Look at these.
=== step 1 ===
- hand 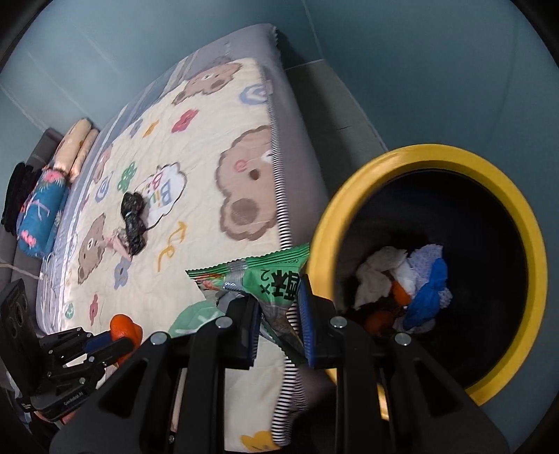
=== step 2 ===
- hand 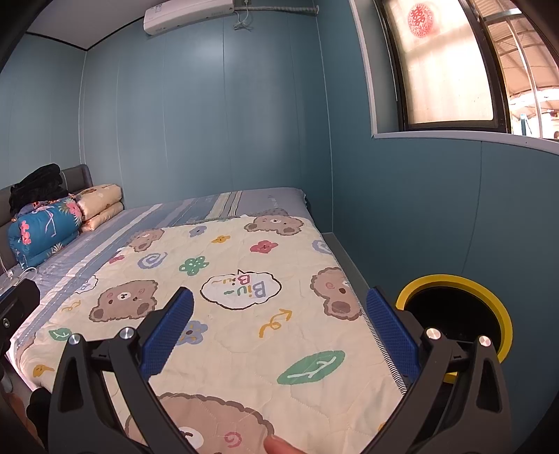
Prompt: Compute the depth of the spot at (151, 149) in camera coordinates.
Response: From the viewpoint of this photo, the spot at (151, 149) is 1666 mm away.

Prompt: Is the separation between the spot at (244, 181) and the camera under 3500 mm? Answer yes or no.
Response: Yes.

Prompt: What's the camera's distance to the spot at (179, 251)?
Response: Relative to the camera, the spot at (179, 251) sits at a depth of 700 mm.

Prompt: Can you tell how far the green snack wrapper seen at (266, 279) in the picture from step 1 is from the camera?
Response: The z-distance from the camera to the green snack wrapper seen at (266, 279) in the picture from step 1 is 109 mm.

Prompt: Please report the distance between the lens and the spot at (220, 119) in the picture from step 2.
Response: The distance from the camera to the spot at (220, 119) in the picture from step 2 comes out to 1628 mm.

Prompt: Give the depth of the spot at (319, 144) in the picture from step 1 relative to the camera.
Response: The distance from the camera to the spot at (319, 144) in the picture from step 1 comes out to 941 mm.

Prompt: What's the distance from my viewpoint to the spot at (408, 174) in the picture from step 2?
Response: The distance between the lens and the spot at (408, 174) in the picture from step 2 is 718 mm.

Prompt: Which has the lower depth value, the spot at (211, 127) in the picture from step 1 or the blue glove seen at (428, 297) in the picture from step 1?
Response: Weighing the spot at (211, 127) in the picture from step 1 against the blue glove seen at (428, 297) in the picture from step 1 for camera distance, the nearer is the blue glove seen at (428, 297) in the picture from step 1.

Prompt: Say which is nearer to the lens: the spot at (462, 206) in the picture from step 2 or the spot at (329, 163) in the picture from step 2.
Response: Checking the spot at (462, 206) in the picture from step 2 against the spot at (329, 163) in the picture from step 2, the one with less depth is the spot at (462, 206) in the picture from step 2.

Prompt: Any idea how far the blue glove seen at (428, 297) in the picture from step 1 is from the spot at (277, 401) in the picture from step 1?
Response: A string stretched from the blue glove seen at (428, 297) in the picture from step 1 to the spot at (277, 401) in the picture from step 1 would measure 281 mm.

